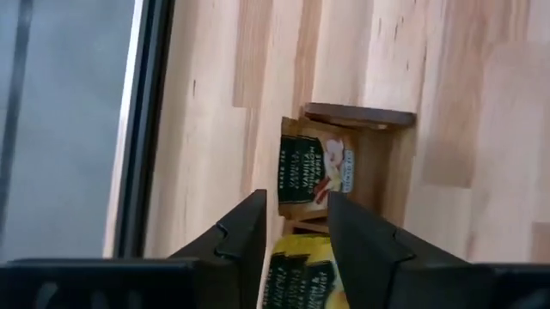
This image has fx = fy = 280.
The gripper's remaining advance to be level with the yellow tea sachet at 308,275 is 1.8 inches.
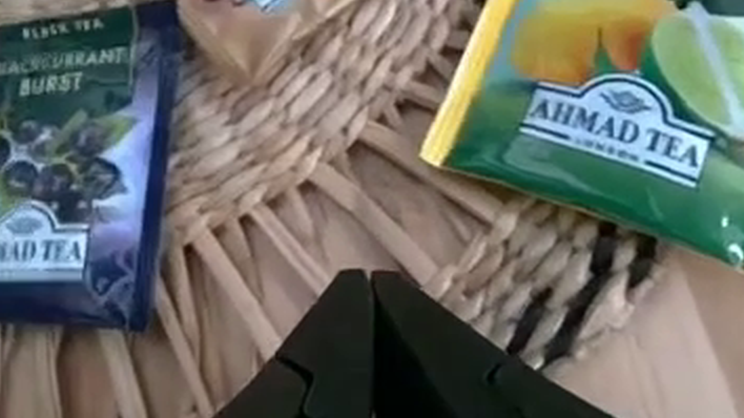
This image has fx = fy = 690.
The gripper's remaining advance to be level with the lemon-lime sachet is 1.3 inches.
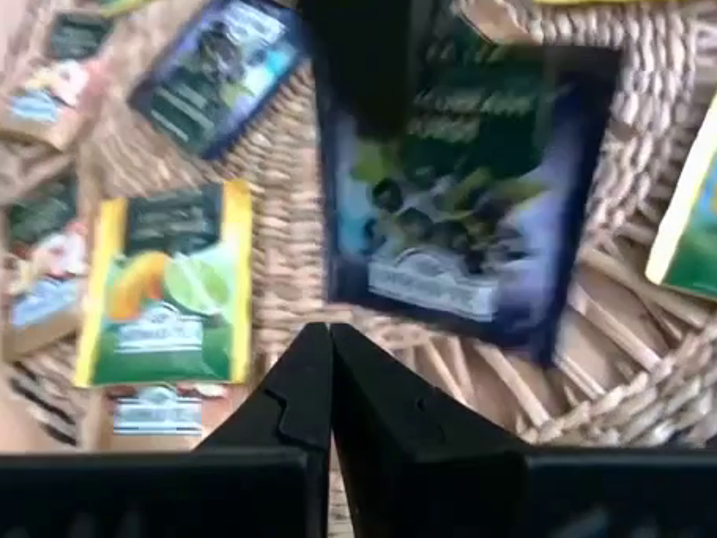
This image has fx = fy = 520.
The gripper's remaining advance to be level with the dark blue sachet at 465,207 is 0.8 inches.
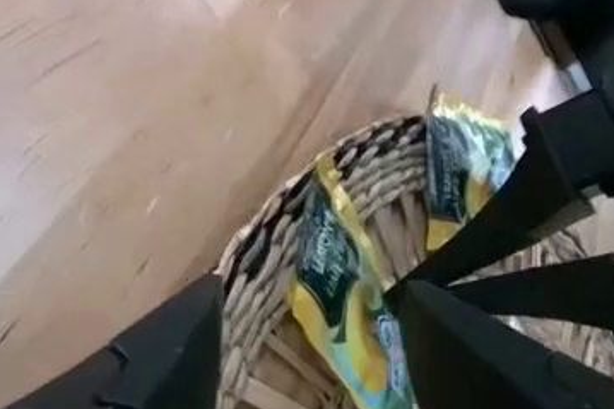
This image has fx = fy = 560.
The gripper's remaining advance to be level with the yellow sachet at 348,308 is 2.0 inches.
